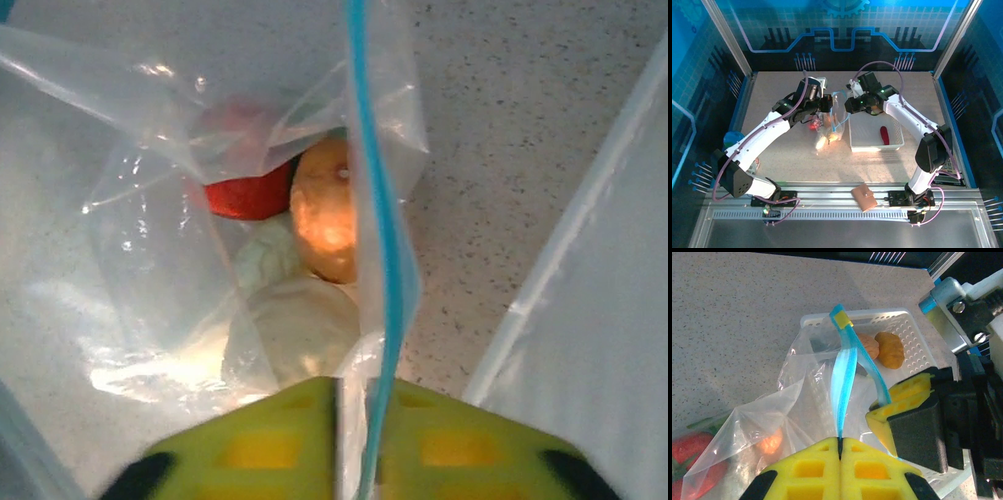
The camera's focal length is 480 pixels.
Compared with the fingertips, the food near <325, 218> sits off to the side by 1.3 cm to the left.
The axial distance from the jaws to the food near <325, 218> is 14.0 cm.
